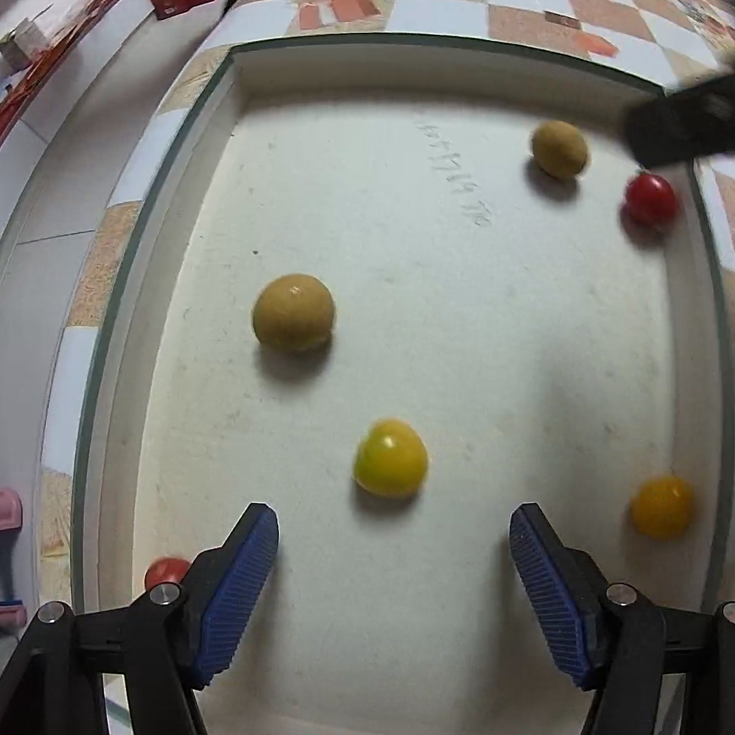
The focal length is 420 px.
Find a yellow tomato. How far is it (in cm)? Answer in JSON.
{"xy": [391, 459], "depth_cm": 11.8}
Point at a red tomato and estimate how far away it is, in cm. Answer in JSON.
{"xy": [648, 194], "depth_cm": 13.0}
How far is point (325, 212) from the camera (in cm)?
15.2
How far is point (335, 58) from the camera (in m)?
0.147
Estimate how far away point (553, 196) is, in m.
0.148
